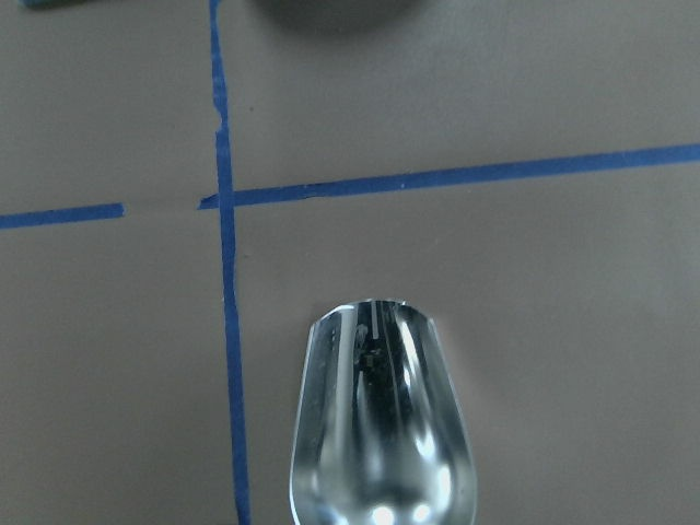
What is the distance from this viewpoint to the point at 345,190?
31.5cm

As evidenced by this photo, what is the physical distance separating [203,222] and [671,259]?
0.922 ft

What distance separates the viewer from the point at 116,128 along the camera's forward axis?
34.0 cm

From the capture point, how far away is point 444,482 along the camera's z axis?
0.916ft

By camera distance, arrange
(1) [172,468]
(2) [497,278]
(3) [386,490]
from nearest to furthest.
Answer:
(3) [386,490]
(2) [497,278]
(1) [172,468]

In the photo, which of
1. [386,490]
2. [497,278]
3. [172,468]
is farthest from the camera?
[172,468]

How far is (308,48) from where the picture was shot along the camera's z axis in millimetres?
322

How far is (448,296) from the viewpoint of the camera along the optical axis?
30.3cm

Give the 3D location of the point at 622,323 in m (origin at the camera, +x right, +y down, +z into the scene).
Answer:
(0.155, 0.036, 0.288)

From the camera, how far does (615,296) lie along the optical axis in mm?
289

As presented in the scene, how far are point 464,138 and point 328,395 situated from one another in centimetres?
17.2

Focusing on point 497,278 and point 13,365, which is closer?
point 497,278

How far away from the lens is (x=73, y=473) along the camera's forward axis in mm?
335

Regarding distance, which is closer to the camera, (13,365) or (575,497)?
(575,497)

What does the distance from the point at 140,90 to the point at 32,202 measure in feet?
0.358

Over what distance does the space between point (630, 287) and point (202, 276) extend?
25.8 centimetres

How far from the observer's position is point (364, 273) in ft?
1.021

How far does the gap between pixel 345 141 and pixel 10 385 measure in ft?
0.924

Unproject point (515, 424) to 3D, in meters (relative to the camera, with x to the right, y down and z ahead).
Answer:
(0.096, 0.096, 0.295)

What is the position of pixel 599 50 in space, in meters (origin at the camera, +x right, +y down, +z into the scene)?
(0.145, -0.123, 0.295)

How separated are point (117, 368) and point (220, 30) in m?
0.233

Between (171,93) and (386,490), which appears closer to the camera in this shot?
(386,490)

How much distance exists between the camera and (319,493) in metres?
0.281
